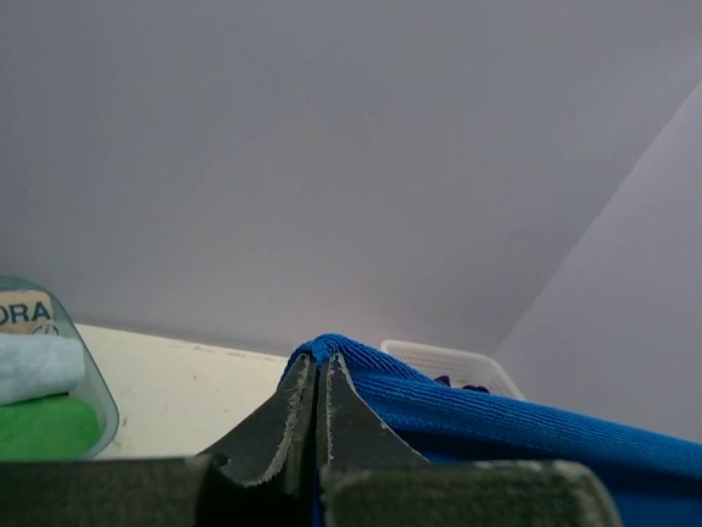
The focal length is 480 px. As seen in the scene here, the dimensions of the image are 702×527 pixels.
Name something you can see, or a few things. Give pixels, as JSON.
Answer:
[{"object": "clear bin", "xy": [24, 392]}]

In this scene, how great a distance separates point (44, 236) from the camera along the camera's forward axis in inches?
28.57

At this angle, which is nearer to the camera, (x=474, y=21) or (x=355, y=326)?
(x=474, y=21)

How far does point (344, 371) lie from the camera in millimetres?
124

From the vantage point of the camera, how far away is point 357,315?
999 millimetres

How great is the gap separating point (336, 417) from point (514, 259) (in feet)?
3.321

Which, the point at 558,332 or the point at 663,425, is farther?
the point at 558,332

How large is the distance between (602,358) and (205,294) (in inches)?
31.64

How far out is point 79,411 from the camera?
0.597 metres

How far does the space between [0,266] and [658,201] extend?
118.5 cm

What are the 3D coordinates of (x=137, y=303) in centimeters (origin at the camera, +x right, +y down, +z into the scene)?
(-37.9, 7.1, 83.5)

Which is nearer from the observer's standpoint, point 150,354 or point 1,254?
point 1,254

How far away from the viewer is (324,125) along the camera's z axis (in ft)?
2.487

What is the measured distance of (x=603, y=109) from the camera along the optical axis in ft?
2.925

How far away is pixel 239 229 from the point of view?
2.674 ft

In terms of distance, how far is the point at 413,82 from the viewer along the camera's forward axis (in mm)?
762

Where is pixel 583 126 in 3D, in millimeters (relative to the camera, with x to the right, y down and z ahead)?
(436, -257, 896)

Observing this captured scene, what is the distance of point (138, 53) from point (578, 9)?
674 mm
